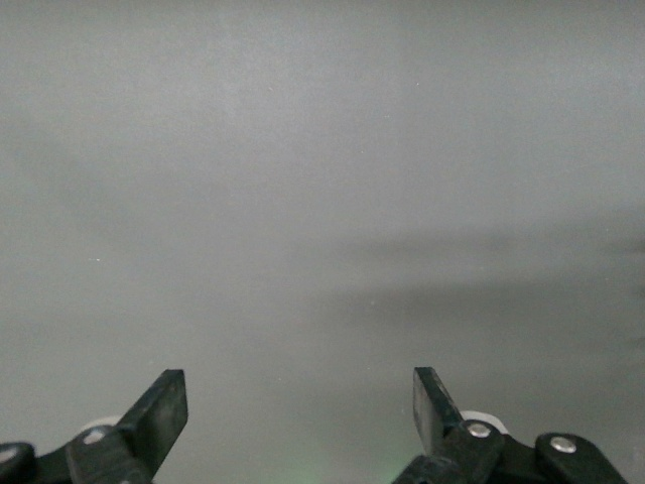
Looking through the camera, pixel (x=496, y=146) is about 495 millimeters away.
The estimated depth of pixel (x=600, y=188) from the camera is 505 millimeters.
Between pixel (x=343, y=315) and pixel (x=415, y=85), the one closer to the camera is pixel (x=415, y=85).
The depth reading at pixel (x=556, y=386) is 574 millimeters.
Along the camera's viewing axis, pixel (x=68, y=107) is 494 millimeters out.
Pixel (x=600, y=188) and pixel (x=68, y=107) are 695 millimeters apart.
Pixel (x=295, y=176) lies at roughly 509 millimeters from the camera.
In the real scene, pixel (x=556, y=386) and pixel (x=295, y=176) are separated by 489 millimeters, point to point.
